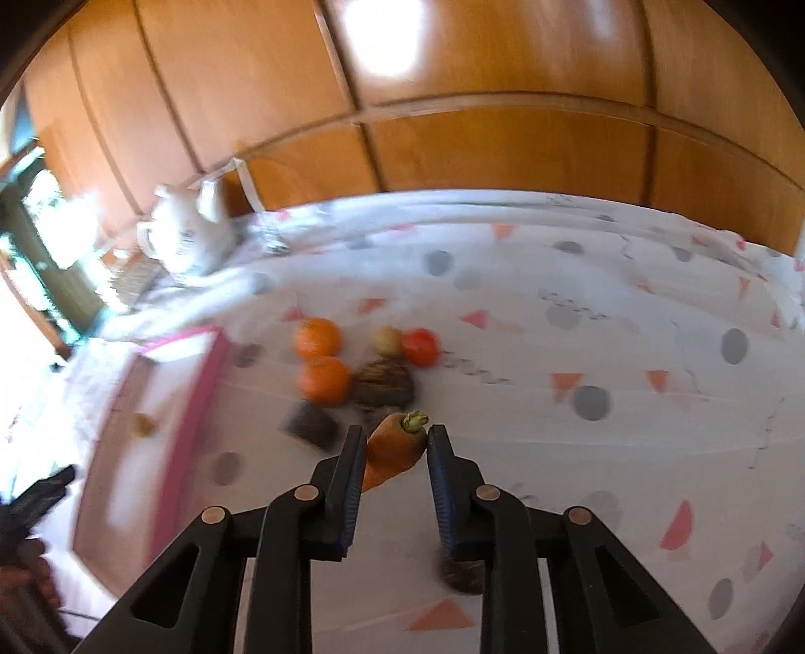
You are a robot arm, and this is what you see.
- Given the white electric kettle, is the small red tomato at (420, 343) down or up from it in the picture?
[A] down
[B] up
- A
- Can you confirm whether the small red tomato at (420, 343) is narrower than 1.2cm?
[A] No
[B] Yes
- A
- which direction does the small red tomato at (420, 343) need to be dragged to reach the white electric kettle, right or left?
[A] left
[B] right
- A
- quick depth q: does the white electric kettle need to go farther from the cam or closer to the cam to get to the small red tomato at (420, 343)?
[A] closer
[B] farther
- A
